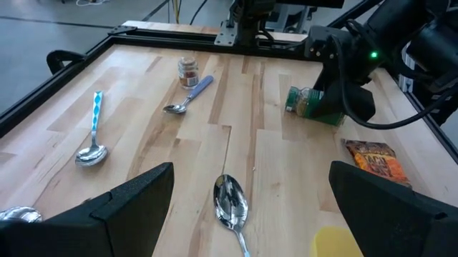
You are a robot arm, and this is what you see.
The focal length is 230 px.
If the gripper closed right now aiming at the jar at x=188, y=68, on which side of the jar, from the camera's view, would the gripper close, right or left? right
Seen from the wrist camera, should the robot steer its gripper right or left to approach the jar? left
